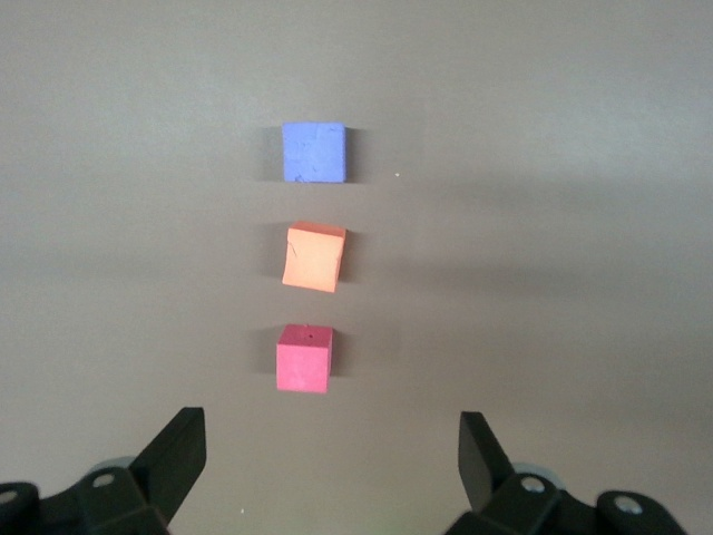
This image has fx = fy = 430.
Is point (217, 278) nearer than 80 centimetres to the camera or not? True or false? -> true
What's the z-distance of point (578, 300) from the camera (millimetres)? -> 537 millimetres
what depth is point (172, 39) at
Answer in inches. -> 18.4 inches
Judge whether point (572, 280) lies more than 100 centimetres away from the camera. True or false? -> false
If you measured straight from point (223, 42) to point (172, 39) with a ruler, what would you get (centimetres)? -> 5.6 centimetres
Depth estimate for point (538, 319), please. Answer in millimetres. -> 545 millimetres
